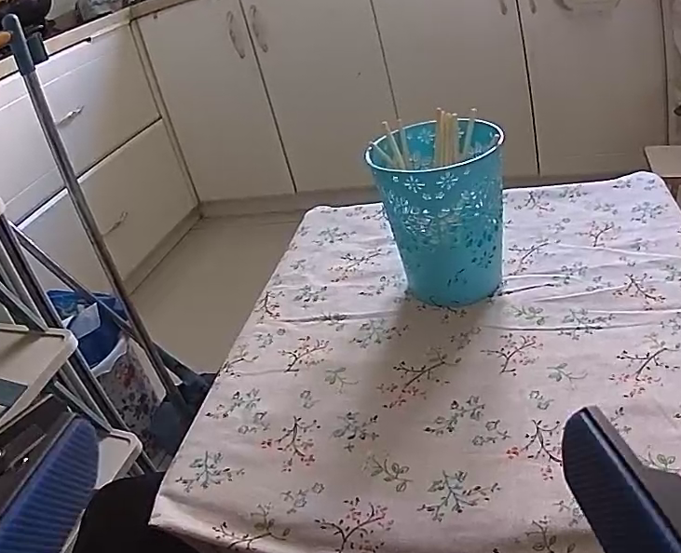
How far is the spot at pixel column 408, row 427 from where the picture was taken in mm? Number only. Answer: 460
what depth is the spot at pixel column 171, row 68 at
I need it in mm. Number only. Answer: 1662
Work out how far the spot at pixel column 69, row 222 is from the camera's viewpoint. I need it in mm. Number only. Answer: 1397
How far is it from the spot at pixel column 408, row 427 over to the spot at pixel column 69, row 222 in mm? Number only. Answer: 1244
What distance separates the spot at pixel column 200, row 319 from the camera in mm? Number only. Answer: 1484
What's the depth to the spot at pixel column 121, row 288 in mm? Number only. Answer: 835
